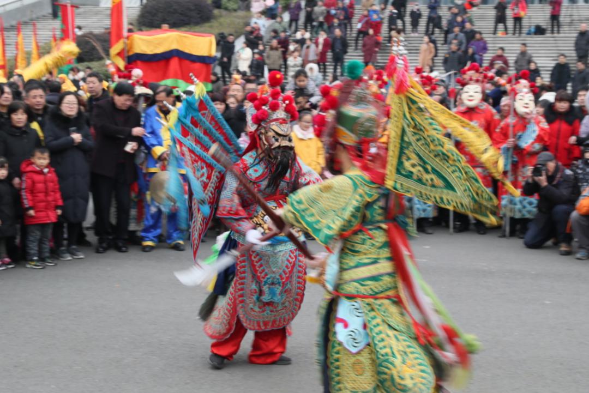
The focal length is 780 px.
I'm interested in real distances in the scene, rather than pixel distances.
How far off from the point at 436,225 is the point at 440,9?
1701cm

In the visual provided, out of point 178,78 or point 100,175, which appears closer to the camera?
point 100,175

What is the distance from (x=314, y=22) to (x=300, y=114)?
46.0 ft

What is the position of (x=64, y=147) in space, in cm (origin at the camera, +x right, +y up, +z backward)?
(-252, 53, -848)

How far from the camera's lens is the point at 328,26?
2259cm

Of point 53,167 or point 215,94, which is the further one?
point 215,94

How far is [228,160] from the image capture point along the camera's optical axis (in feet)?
14.6

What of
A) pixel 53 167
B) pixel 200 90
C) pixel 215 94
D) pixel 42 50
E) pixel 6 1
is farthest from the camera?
pixel 6 1

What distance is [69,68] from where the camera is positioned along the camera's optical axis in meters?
15.3

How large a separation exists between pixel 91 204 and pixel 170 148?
7509 mm

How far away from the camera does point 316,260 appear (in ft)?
13.2

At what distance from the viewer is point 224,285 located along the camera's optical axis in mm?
5566

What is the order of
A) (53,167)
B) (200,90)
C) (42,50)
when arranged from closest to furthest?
(200,90) → (53,167) → (42,50)

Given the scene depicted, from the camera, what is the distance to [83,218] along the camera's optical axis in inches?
343

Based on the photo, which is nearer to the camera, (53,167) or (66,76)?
(53,167)

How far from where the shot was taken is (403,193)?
12.4 feet

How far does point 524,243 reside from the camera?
961cm

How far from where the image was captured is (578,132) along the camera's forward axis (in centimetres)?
1010

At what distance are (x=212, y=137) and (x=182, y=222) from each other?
73 cm

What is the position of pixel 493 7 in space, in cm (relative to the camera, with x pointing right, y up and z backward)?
(680, 644, -2648)

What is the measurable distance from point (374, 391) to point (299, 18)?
2191 centimetres

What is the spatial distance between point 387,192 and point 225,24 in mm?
23731

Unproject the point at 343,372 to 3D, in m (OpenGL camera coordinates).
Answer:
(0.24, -0.87, -3.81)
